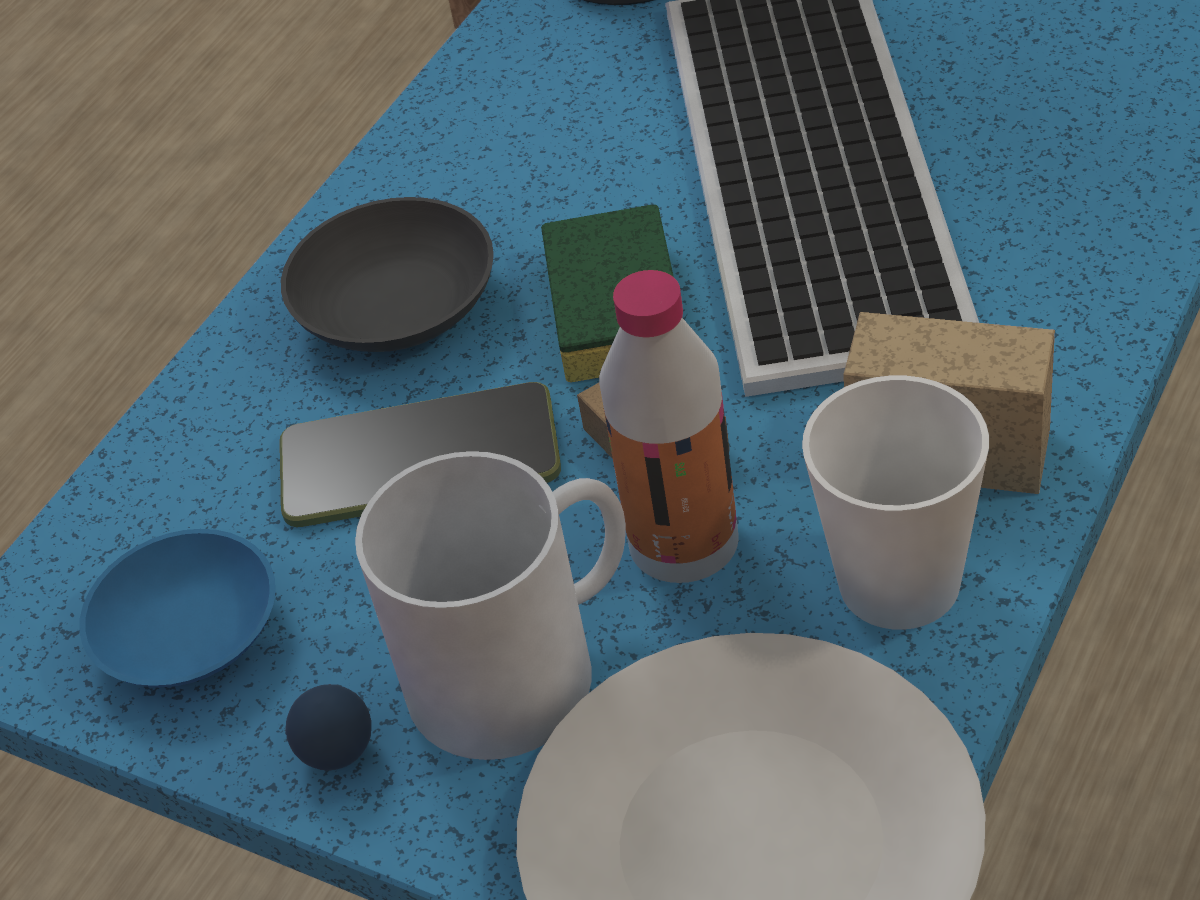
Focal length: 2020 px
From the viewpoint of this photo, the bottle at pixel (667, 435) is 926 millimeters away.
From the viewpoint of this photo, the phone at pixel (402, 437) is 1085 millimeters away.
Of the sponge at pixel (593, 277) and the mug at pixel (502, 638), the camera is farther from the sponge.
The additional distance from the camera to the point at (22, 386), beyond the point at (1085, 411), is 1323 millimeters.
